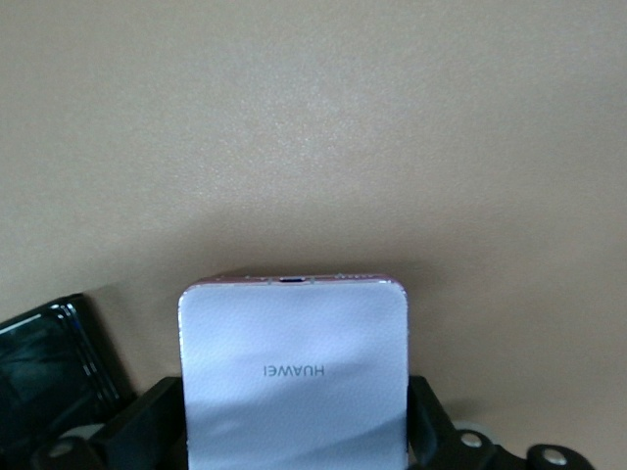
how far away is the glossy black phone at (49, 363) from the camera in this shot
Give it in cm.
about 12.5 centimetres
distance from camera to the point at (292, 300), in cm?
about 11.8 centimetres
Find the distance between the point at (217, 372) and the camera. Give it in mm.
about 120 millimetres
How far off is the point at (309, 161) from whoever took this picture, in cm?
about 13.4 centimetres
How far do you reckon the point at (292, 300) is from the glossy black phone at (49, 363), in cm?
about 8.5 centimetres
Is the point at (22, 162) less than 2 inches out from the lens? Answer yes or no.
no
